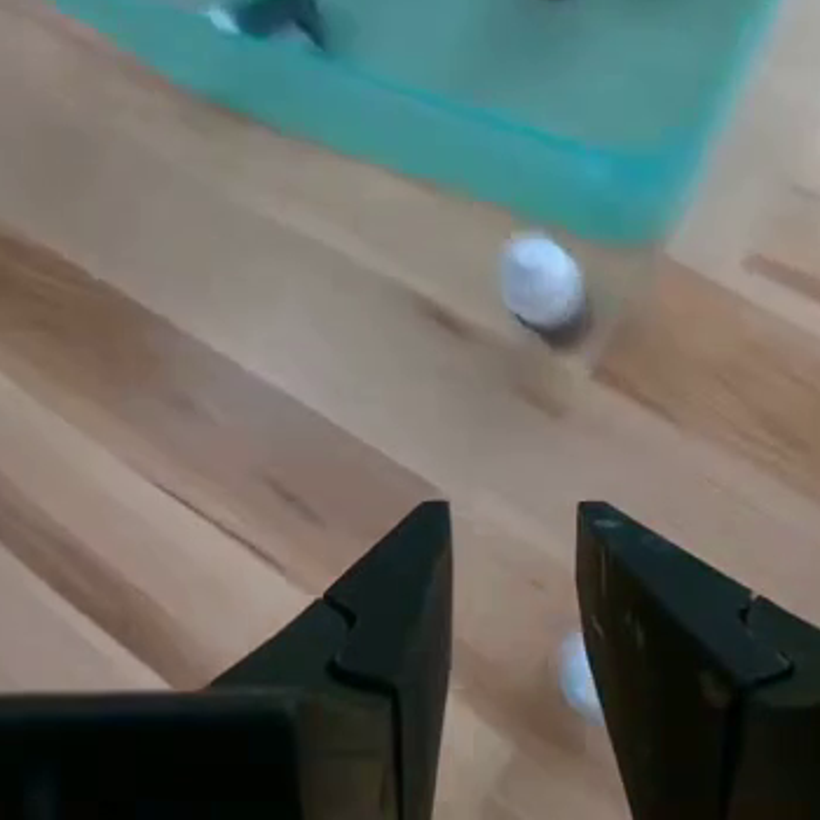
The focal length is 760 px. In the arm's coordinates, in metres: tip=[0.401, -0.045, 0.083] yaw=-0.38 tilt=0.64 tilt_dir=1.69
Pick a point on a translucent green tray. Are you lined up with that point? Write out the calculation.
Translucent green tray: pixel (537, 101)
Where the gripper would land if lowered vertically: (609, 537)
Gap right in the picture ≈ -0.017 m
Gap up in the picture ≈ 0.123 m
Picture right, in the arm's axes = (cos(yaw), sin(yaw)) = (cos(-0.38), sin(-0.38)) = (0.929, -0.371)
Picture up, in the arm's axes = (-sin(yaw), cos(yaw)) = (0.371, 0.929)
Move = gap right · picture right + gap up · picture up = -0.017 · (0.929, -0.371) + 0.123 · (0.371, 0.929) = (0.030, 0.121) m
Goal = tip + move = (0.401, -0.045) + (0.030, 0.121) = (0.431, 0.076) m
Length of the move = √(0.030² + 0.121²) = 0.125 m
Lined up (within 0.02 m)? 0.125 ≥ 0.02, so no
